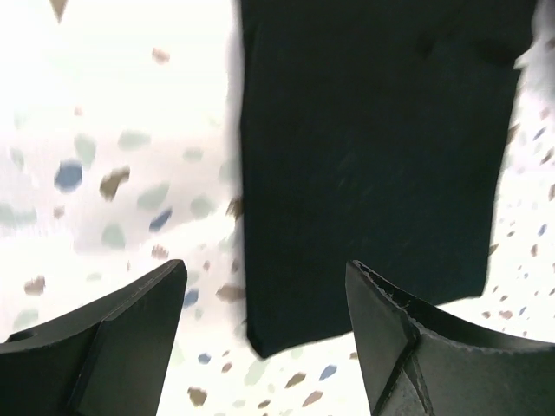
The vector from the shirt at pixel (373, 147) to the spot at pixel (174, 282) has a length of 7.0 inches.
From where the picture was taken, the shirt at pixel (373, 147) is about 9.8 inches away.
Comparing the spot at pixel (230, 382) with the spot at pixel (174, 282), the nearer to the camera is the spot at pixel (174, 282).
